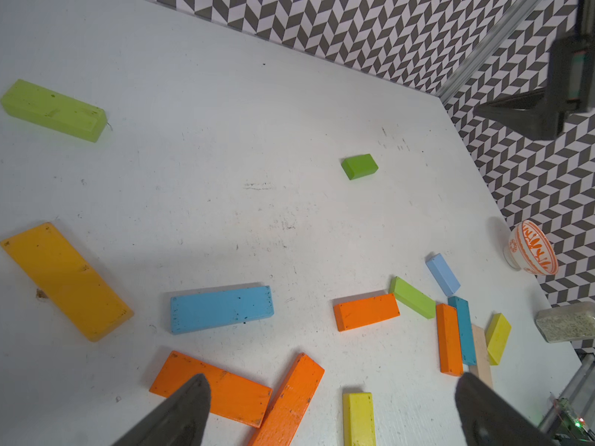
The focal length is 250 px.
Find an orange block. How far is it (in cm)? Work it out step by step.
Pixel: (301, 381)
Edges: (274, 398), (303, 415)
Size in the image = √((303 − 274)² + (415 − 398)²) = 34 px
Physical size ≈ 3.0 cm
Distance from the camera = focal length × physical size ÷ size in the image = 250 × 3.0 ÷ 34 = 22.1 cm
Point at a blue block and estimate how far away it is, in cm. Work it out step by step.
Pixel: (207, 310)
Edges: (218, 292), (223, 325)
Size in the image = √((223 − 218)² + (325 − 292)²) = 33 px
Physical size ≈ 2.9 cm
Distance from the camera = focal length × physical size ÷ size in the image = 250 × 2.9 ÷ 33 = 22.0 cm
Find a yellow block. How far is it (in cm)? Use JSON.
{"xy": [48, 259], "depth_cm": 18.9}
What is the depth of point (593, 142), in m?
0.524
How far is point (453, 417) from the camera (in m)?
0.313
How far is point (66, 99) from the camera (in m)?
0.236
